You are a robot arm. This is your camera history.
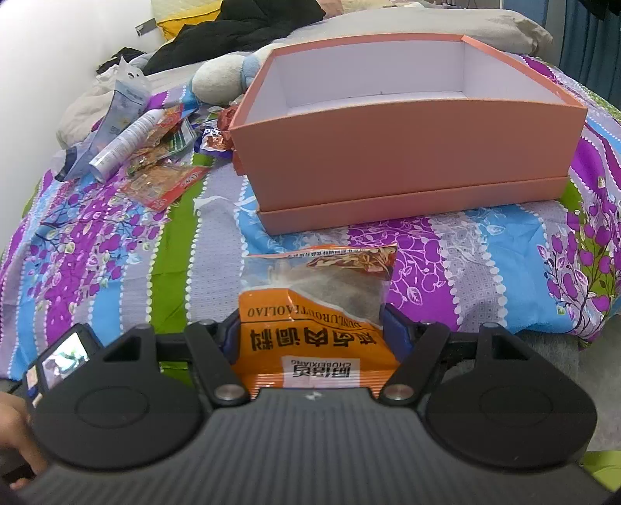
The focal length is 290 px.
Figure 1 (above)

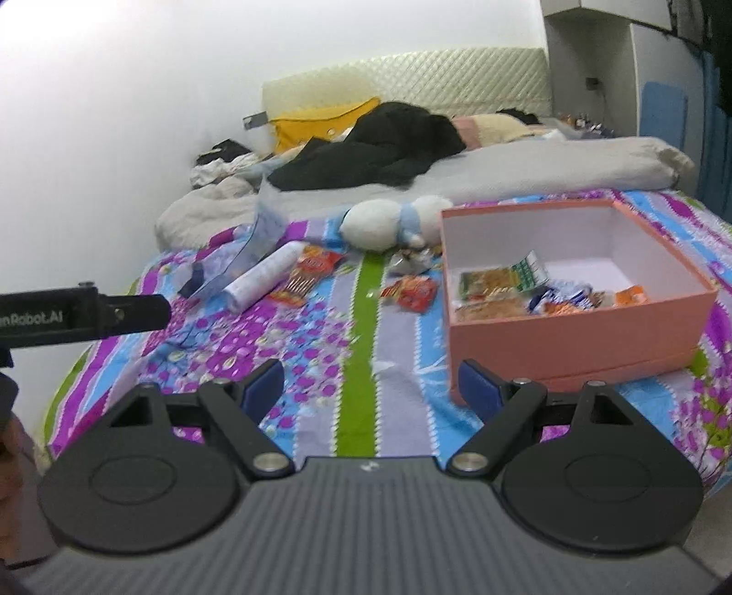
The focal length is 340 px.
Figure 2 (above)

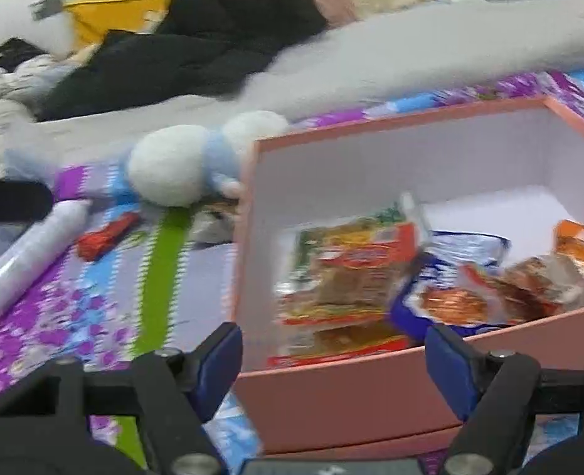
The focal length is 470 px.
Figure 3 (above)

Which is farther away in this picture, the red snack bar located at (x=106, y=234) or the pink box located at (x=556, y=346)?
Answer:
The red snack bar
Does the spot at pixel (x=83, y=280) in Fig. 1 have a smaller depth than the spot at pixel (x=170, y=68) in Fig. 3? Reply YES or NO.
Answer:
YES
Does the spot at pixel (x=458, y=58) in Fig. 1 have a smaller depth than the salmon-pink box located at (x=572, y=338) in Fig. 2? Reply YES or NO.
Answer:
NO
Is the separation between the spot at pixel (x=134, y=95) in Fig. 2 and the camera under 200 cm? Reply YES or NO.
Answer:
YES
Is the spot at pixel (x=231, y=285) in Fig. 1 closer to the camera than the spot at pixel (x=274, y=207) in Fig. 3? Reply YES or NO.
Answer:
YES
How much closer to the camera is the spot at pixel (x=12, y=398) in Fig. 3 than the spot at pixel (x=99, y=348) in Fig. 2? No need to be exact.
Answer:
49 cm
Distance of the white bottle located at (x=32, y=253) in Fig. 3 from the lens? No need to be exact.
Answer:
Around 55 cm
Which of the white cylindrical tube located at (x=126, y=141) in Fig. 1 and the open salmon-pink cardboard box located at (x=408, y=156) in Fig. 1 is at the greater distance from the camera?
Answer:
The white cylindrical tube
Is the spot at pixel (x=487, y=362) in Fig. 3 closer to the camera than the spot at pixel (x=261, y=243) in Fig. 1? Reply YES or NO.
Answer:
YES
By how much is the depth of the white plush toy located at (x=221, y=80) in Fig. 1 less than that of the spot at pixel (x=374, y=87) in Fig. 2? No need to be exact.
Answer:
132 cm
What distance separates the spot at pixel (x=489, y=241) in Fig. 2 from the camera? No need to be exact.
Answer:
Around 56 cm
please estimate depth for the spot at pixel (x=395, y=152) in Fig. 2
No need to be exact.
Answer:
Around 100 cm
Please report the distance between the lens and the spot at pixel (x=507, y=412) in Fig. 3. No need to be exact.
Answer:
Around 7 cm
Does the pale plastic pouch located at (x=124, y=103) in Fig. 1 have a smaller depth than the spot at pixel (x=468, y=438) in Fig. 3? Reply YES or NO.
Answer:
NO
